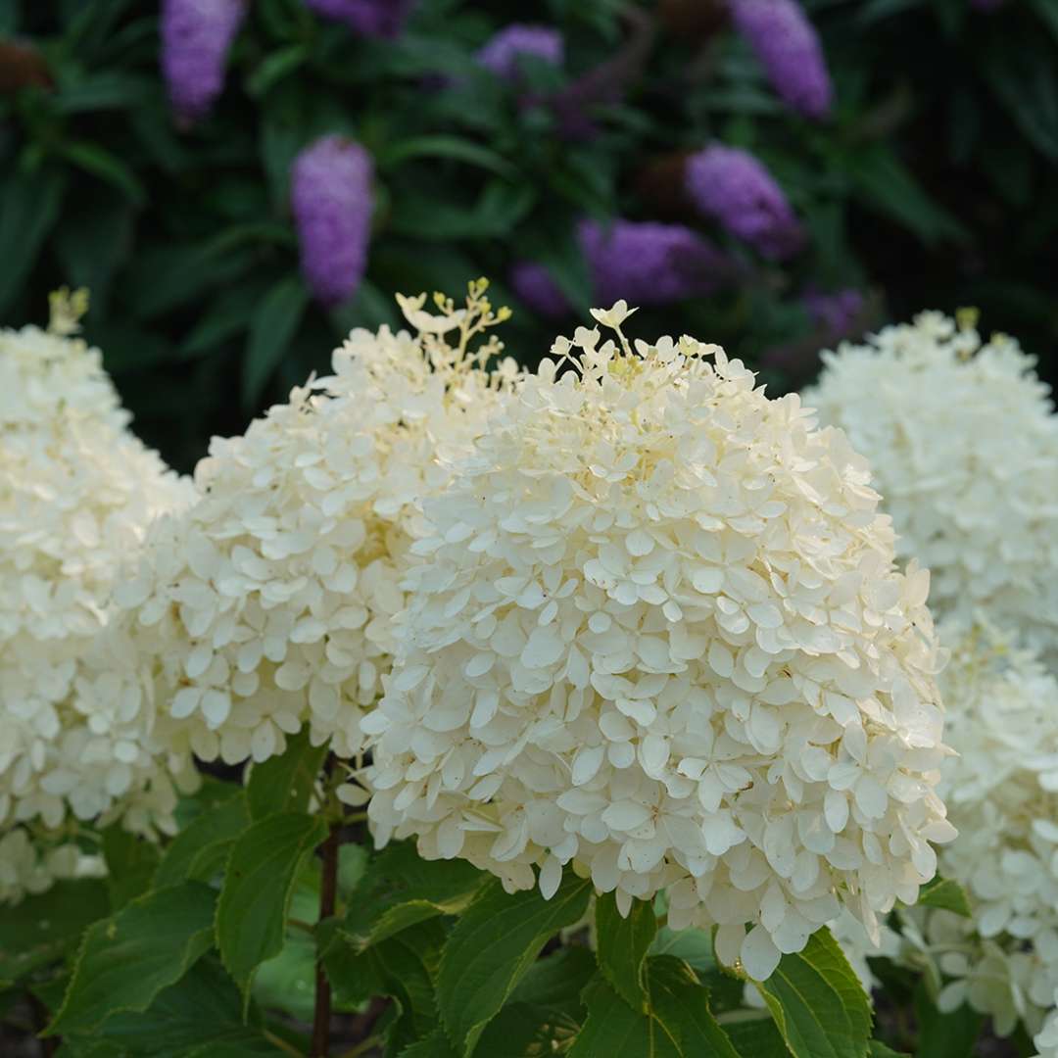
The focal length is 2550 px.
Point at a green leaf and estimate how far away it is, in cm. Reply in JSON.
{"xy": [262, 890], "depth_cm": 88.1}
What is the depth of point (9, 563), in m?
0.995
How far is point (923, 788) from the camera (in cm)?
78.9
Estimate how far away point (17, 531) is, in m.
0.994
